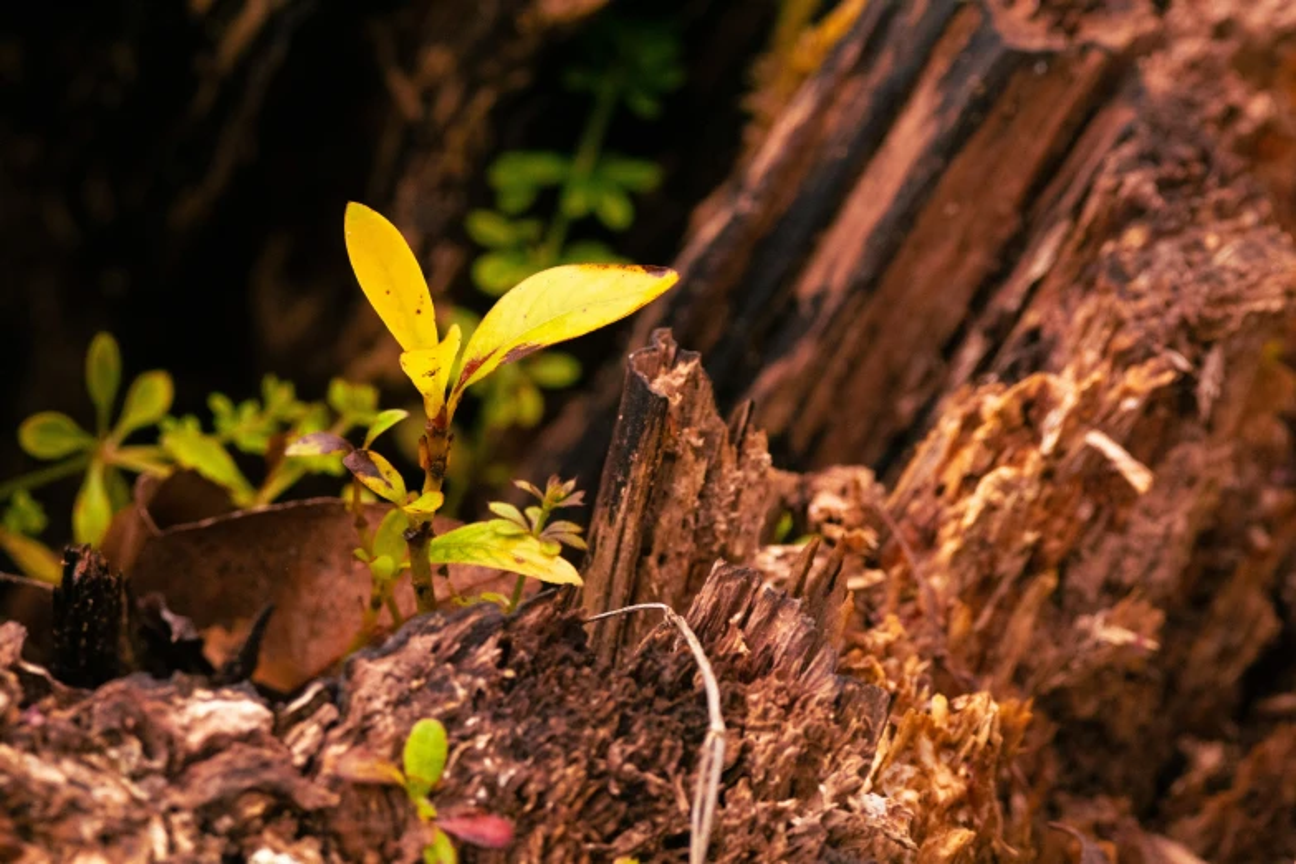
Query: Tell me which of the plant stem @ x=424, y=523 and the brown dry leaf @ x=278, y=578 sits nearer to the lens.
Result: the plant stem
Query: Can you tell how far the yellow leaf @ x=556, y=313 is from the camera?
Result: 23.1 cm
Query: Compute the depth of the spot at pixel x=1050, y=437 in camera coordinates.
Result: 29.2 cm
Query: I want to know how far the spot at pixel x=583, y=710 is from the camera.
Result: 21.9 cm
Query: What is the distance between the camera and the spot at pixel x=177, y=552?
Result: 27.6 cm
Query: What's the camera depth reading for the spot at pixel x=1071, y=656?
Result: 30.1 cm
